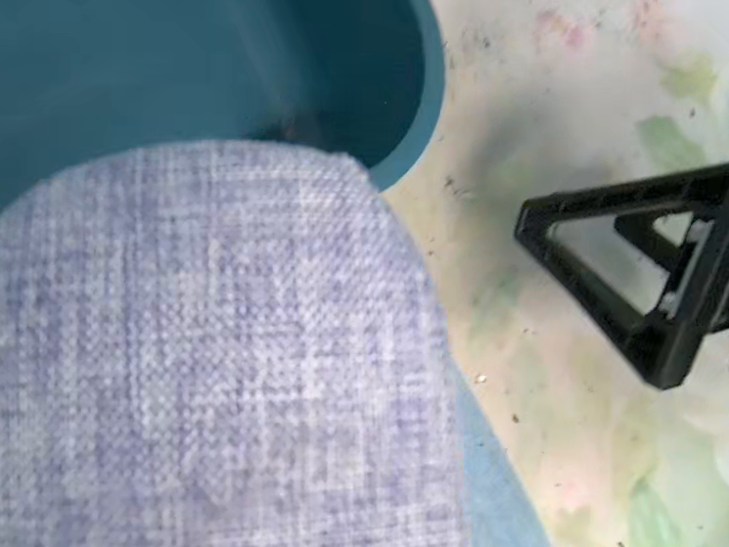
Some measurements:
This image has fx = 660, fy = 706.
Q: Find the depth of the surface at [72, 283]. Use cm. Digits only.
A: 6.5
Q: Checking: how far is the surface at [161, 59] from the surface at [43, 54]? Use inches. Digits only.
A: 1.8
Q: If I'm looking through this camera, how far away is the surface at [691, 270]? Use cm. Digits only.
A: 21.9
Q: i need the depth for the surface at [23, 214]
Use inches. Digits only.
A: 2.7
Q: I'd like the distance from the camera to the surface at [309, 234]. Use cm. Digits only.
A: 7.4
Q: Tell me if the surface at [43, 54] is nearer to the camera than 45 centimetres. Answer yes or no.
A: Yes
